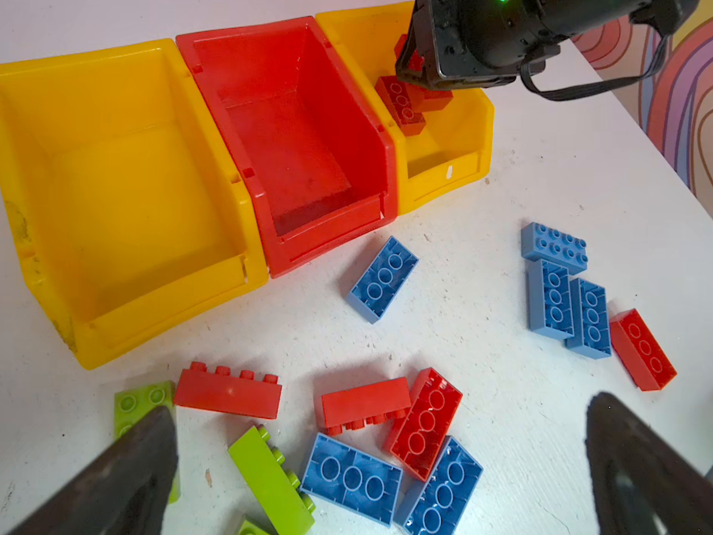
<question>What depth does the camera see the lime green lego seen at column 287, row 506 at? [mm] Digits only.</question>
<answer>227</answer>
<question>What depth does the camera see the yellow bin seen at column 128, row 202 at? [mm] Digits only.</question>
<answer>302</answer>
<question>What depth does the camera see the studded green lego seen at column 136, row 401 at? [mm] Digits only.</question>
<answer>235</answer>
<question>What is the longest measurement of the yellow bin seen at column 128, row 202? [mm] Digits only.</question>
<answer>183</answer>
